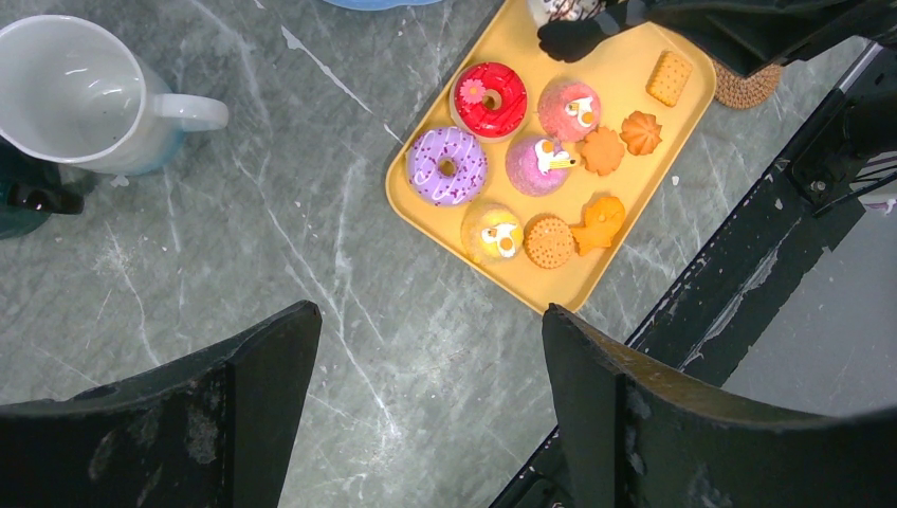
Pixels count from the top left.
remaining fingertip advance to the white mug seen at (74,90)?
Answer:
Approximately 0.218 meters
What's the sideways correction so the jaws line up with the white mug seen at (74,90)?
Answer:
0.268 meters left
